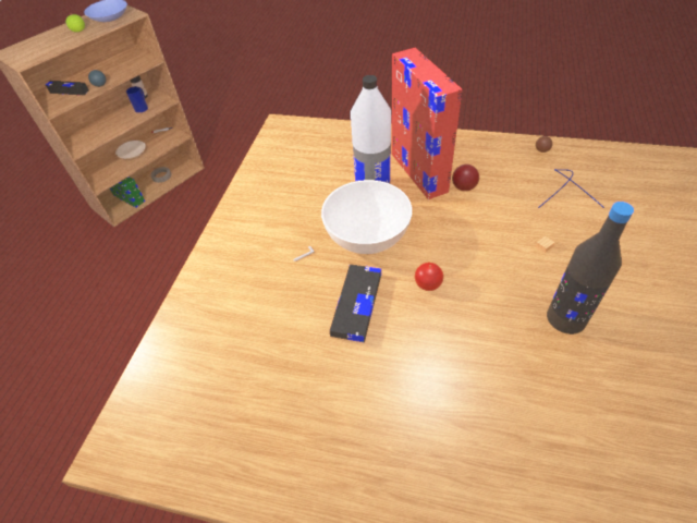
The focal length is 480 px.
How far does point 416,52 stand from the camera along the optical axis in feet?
3.615

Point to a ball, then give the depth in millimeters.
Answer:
(465, 178), 1164 millimeters

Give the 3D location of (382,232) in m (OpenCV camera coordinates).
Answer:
(0.081, -0.068, 1.134)

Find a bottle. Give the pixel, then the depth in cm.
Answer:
(589, 274), 80.3 cm

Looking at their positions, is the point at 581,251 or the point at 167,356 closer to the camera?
the point at 581,251

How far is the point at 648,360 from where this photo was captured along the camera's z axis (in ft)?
2.930

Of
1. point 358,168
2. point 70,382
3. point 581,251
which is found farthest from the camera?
point 70,382

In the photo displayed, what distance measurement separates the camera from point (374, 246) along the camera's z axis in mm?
1017

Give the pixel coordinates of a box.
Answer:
(356,303)

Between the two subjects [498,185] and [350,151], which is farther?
[350,151]

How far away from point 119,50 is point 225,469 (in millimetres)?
2277

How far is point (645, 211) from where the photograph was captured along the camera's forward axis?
1.131 m

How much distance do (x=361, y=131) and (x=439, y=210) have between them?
0.281m

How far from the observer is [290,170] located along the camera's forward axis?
1308mm

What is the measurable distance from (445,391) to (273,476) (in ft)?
1.093

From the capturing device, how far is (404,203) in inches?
43.40

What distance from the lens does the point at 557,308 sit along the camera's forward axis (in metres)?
0.915

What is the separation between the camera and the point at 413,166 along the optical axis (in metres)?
1.213

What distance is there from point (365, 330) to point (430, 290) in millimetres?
167

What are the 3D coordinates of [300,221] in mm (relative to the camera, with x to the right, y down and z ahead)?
(-118, -97, 1180)
